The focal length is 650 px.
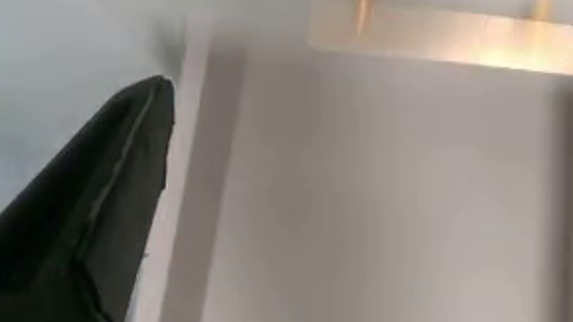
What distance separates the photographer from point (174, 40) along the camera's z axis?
1.487 ft

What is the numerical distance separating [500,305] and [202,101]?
1.126 feet

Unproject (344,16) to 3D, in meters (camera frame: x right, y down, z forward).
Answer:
(0.034, -0.082, 0.360)

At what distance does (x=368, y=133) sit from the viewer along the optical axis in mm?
642

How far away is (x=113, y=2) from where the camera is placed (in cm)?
40.3

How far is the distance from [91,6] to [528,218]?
44.1 centimetres

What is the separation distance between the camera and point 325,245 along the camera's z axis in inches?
25.19

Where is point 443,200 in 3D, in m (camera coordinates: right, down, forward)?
(0.158, 0.040, 0.631)

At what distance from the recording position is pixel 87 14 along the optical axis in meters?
0.431

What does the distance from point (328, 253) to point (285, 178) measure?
3.38 inches

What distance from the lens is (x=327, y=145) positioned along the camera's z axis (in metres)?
0.650

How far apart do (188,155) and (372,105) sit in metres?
0.217

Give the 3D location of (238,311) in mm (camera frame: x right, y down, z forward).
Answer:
(-43, 143, 634)

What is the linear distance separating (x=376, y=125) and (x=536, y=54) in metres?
0.303

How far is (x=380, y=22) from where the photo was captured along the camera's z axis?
0.357 m

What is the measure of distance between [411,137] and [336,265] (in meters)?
0.147

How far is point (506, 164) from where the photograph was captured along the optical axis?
624 millimetres

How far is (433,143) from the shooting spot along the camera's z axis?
2.081 ft
